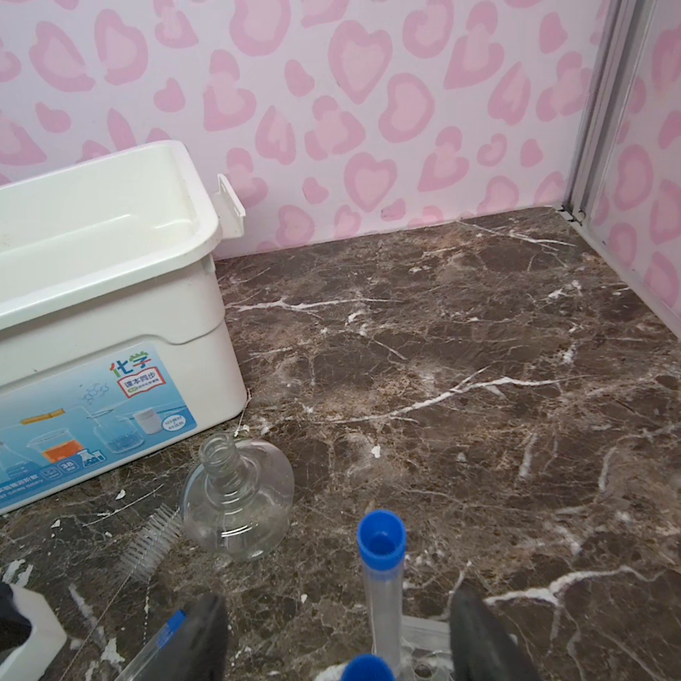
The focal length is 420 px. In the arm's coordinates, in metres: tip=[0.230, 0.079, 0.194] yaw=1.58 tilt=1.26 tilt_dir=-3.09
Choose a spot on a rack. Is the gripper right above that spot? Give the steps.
Rack: pixel (427, 675)
Where the gripper would land: (345, 650)
Offset right in the picture ≈ 0.027 m
Offset up in the picture ≈ 0.026 m (as if seen from straight overhead; perspective puts the point's pixel below the landing spot)
Picture right, in the arm's axes = (cos(yaw), sin(yaw)) = (cos(1.58), sin(1.58)) = (-0.009, 1.000)
Picture up, in the arm's axes = (-sin(yaw), cos(yaw)) = (-1.000, -0.009)
Move = offset right × picture right + offset up × picture up = 0.027 × (-0.009, 1.000) + 0.026 × (-1.000, -0.009) = (-0.026, 0.027) m
Goal = tip + move = (0.230, 0.079) + (-0.026, 0.027) = (0.204, 0.106) m
Distance to move = √((-0.026)² + 0.027²) = 0.037 m
Lined up (within 0.02 m)? 0.037 ≥ 0.02, so no
